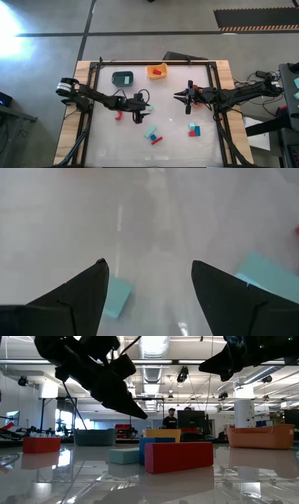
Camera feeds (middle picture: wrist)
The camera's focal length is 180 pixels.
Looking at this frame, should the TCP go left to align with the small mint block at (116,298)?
Yep
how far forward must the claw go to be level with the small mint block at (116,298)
About 2.7 cm, forward only.
